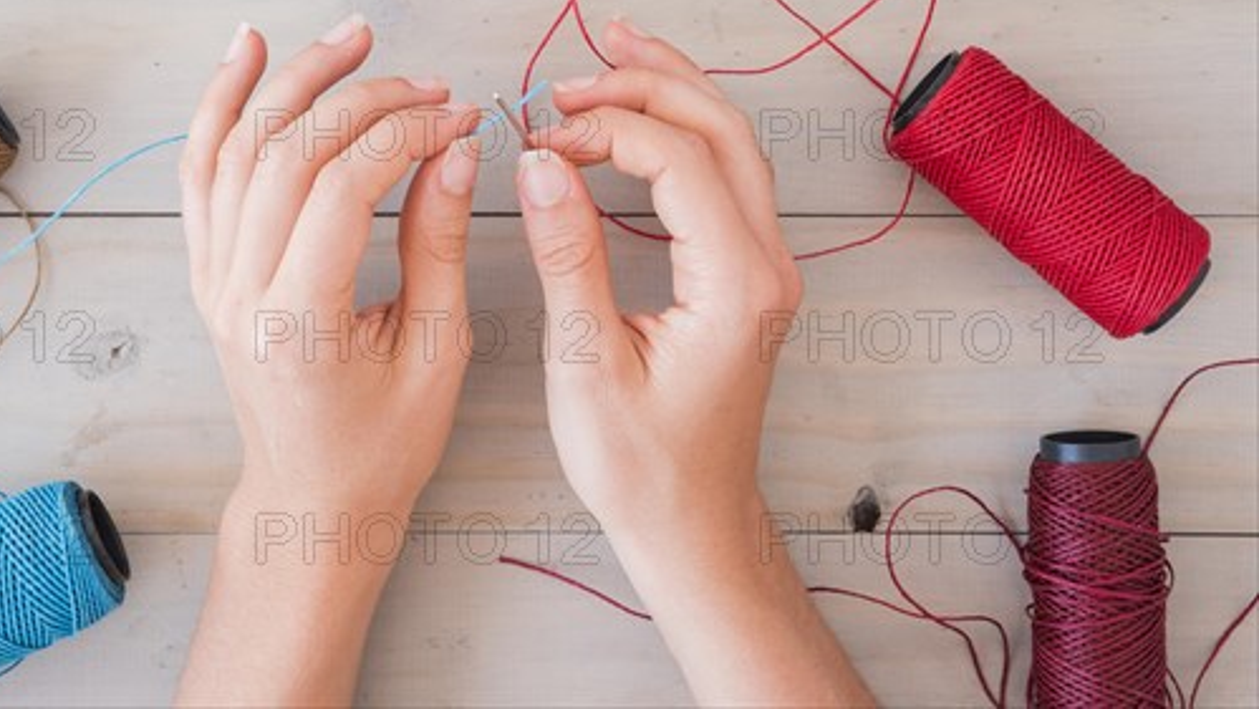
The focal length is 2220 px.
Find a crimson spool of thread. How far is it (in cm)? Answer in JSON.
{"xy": [1050, 193], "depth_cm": 67.4}
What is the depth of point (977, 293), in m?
0.71
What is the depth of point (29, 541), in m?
0.67
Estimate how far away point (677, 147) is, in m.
0.65
